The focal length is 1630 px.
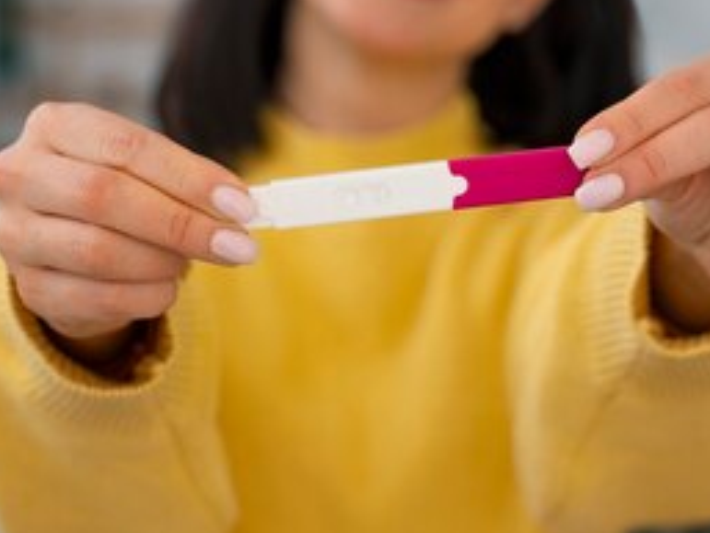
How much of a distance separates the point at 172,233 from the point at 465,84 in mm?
426

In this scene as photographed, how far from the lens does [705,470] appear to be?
80 centimetres

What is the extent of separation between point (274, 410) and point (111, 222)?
0.28 meters

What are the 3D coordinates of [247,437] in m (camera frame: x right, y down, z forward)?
(-0.06, 0.09, 0.87)

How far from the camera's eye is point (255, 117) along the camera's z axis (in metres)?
0.98

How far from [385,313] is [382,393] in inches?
2.0

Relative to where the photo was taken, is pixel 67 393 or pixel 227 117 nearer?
pixel 67 393

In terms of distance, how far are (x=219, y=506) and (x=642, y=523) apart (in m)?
0.22

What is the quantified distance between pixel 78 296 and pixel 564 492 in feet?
0.97

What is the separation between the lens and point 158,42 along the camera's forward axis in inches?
168

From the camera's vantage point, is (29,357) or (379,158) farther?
(379,158)

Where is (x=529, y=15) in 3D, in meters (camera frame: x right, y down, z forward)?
(0.11, -0.16, 1.00)

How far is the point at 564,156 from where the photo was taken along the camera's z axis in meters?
0.61

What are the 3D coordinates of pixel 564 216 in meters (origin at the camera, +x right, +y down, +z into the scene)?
(0.11, -0.03, 0.89)

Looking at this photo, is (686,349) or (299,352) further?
(299,352)

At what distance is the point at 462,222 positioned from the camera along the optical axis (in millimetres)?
927

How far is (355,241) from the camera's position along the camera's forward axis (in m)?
0.92

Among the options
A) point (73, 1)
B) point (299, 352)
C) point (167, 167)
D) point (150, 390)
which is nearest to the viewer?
point (167, 167)

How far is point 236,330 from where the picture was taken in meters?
0.88

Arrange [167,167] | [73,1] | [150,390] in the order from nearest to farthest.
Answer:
[167,167]
[150,390]
[73,1]

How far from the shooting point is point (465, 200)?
0.60 metres

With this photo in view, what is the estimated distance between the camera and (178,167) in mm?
608

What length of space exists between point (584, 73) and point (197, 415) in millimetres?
379
